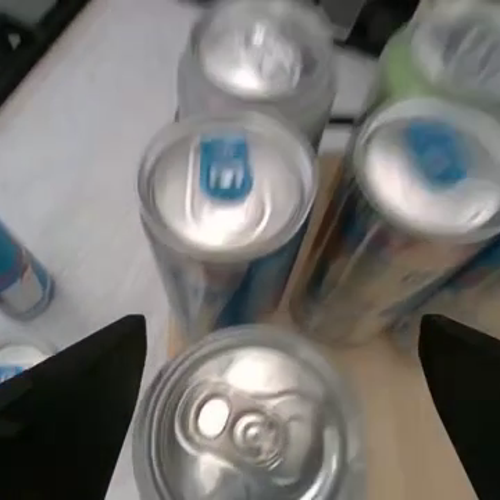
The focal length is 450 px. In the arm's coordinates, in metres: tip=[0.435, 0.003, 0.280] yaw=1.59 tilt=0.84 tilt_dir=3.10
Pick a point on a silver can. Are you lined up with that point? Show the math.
Silver can: at (250, 415)
Spot straight below the gripper: (272, 347)
Offset right in the image ≈ -0.005 m
Offset up in the image ≈ -0.017 m
Image right, in the arm's axes = (cos(yaw), sin(yaw)) = (cos(1.59), sin(1.59)) = (-0.019, 1.000)
Image up, in the arm's axes = (-sin(yaw), cos(yaw)) = (-1.000, -0.019)
Move = offset right × image right + offset up × image up = -0.005 × (-0.019, 1.000) + (-0.017) × (-1.000, -0.019) = (0.017, -0.005) m
Target = tip + move = (0.435, 0.003) + (0.017, -0.005) = (0.452, -0.002) m
Length of the move = √(0.017² + (-0.005)²) = 0.018 m
Lined up (within 0.02 m)? 0.018 < 0.02, so yes
